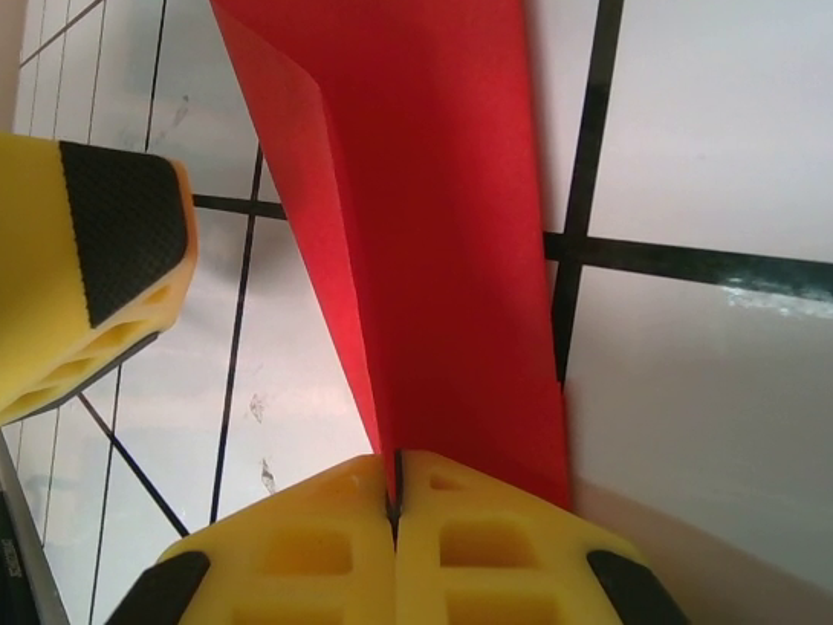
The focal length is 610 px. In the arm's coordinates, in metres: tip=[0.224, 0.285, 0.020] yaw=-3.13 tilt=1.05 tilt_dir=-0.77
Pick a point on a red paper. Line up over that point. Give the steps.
Red paper: at (378, 51)
Where the gripper would land: (449, 479)
Error right in the image ~ -0.008 m
Error up in the image ~ 0.079 m
Image right, in the arm's axes = (cos(yaw), sin(yaw)) = (cos(-3.13), sin(-3.13)) = (-1.000, -0.012)
Image up, in the arm's axes = (-sin(yaw), cos(yaw)) = (0.012, -1.000)
Move = error right * image right + error up * image up = -0.008 * (-1.000, -0.012) + 0.079 * (0.012, -1.000) = (0.009, -0.079) m
New position = tip + move = (0.224, 0.285) + (0.009, -0.079) = (0.233, 0.206) m
Distance to move = sqrt(0.009**2 + (-0.079)**2) = 0.080 m
Lined up to begin with (within 0.02 m)? 0.080 >= 0.02, so no
